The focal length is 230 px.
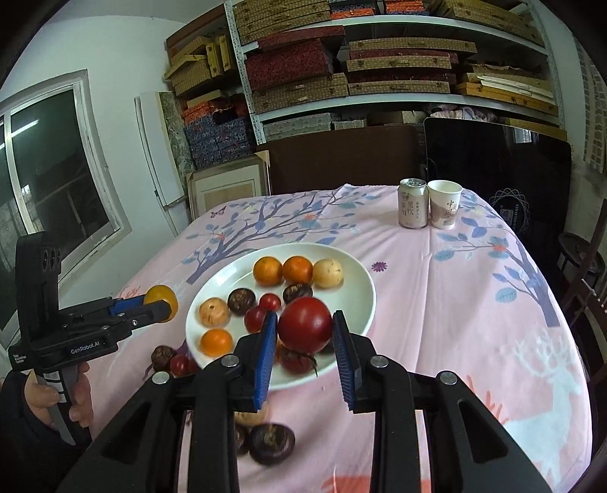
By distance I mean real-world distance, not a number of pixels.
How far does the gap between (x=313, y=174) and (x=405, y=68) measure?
0.79 meters

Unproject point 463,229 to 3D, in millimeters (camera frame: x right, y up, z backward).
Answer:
(310, 57, -379)

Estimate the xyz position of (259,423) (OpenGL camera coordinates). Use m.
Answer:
(-0.043, -0.156, -0.178)

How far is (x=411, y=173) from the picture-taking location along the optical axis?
106.3 centimetres

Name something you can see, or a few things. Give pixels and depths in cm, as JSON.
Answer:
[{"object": "red tomato", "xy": [306, 329], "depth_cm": 11.0}]

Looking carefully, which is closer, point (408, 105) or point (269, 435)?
point (269, 435)

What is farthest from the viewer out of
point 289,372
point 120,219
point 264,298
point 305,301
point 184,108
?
point 184,108

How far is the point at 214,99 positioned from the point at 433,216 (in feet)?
5.36

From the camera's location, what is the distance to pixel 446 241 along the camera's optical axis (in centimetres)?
36.8

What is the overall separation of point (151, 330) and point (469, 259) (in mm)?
545

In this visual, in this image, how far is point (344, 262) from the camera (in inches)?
13.53

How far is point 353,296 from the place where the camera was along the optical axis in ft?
0.99

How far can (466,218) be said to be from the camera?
40.3 cm

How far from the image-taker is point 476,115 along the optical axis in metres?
0.82

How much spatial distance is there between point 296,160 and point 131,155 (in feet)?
3.46

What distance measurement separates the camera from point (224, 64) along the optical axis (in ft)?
3.42

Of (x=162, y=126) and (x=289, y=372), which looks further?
(x=162, y=126)

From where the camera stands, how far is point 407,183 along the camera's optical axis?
1.355ft
